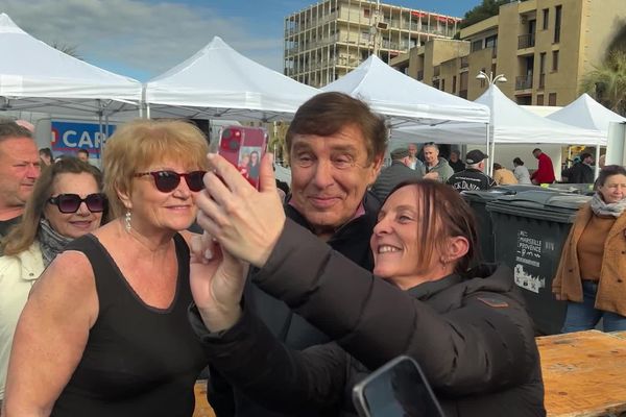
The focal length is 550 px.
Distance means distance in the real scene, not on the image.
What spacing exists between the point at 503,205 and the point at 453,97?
3.55m

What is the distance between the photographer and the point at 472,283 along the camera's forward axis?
4.44 feet

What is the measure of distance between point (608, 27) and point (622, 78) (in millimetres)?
8995

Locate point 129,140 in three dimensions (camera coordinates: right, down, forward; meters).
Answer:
(-0.59, -0.22, 1.78)

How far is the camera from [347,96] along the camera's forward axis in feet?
6.40

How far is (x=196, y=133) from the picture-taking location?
187 centimetres

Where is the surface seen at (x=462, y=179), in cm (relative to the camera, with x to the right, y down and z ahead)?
(232, -45, 853)

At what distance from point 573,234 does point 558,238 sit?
92cm

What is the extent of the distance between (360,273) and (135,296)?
3.21 feet

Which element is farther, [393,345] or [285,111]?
[285,111]

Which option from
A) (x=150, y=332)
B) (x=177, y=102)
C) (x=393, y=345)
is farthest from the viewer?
(x=177, y=102)

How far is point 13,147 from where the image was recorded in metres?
3.05

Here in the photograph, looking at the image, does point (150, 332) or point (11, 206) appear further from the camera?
point (11, 206)

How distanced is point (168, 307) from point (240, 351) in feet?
2.03

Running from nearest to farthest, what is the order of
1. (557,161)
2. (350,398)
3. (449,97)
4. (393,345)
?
(393,345), (350,398), (449,97), (557,161)

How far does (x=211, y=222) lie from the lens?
2.92 ft

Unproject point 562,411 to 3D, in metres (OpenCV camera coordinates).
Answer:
(1.04, 0.84, 2.28)

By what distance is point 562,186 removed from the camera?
39.2 feet

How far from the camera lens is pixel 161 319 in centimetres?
175

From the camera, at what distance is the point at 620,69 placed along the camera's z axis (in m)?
35.5

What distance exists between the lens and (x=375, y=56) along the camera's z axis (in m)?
10.8

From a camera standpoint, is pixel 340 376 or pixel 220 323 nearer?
pixel 220 323

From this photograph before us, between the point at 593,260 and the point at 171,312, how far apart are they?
4.12 metres
